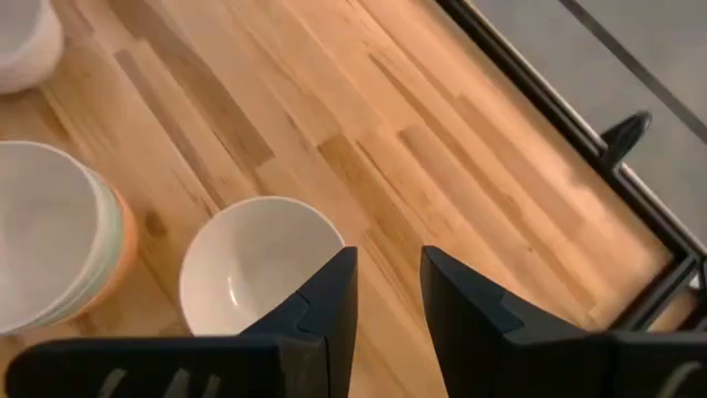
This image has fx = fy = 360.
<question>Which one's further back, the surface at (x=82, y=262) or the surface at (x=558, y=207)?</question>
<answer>surface at (x=558, y=207)</answer>
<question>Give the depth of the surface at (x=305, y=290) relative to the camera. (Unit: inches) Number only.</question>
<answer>3.0</answer>
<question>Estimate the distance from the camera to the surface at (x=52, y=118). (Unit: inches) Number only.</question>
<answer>16.4</answer>
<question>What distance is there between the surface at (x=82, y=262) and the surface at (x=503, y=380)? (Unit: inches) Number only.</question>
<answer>14.1</answer>
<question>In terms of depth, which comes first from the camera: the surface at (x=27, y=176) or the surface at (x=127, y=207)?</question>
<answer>surface at (x=27, y=176)</answer>
